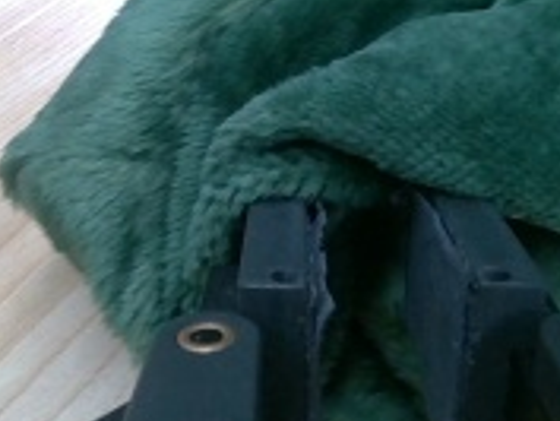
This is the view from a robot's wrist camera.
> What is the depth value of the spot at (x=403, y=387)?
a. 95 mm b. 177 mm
a
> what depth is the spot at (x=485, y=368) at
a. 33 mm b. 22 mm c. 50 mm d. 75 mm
d
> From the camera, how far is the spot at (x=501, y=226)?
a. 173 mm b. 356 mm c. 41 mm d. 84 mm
d
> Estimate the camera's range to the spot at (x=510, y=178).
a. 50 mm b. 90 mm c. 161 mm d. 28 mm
b
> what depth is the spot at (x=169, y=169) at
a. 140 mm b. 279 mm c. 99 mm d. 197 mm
c
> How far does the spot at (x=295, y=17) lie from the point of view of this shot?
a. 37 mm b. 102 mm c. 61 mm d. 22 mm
b
